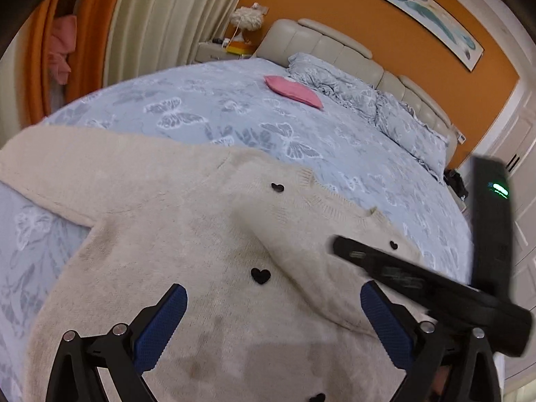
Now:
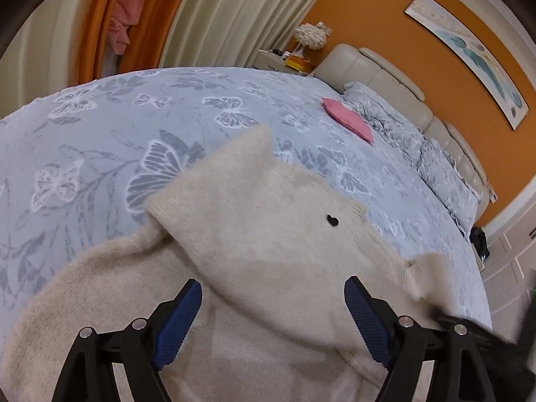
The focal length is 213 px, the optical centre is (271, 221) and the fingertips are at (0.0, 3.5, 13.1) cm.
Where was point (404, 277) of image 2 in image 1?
[365, 225]
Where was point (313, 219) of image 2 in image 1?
[257, 190]
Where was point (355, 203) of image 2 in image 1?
[301, 167]
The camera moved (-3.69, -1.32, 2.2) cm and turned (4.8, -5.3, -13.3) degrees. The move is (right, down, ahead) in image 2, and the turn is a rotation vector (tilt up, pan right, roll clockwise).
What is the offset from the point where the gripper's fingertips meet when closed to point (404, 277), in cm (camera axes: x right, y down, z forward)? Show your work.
Same point in image 1: (365, 225)
Lens distortion: too large to triangulate
Estimated depth ~ 28.2 cm
Right of the camera ~ 21.1 cm
Down from the camera ~ 9.0 cm
From the fingertips = (right, down, depth) - fingertips = (21.1, 9.0, 28.2) - (0.0, 3.5, 13.1) = (21.1, 5.5, 15.1) cm
Would the fingertips close on that exact spot? no
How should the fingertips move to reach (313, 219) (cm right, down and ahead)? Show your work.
Same point in image 1: (257, 190)
Lens distortion: small
With the camera's turn undone = (257, 190) rotated by (-4.8, 5.3, 13.3) degrees = (282, 208)
Shift in x = 282 - 313 = -31 px
Pixels from centre = 282 - 271 = 11 px
Depth = (focal length * move right - pixels from centre * move ahead) / shift = (213 * (-3.69) - 11 * 2.2) / (-31) = (-785.97 - 24.2) / (-31) = -810.17 / (-31) = 26.1 cm
Right of the camera ~ 5.3 cm
Down from the camera ~ -0.2 cm
From the fingertips = (right, down, depth) - fingertips = (5.3, -0.2, 26.1) - (0.0, 3.5, 13.1) = (5.3, -3.7, 13.0) cm
Would the fingertips close on that exact spot? no
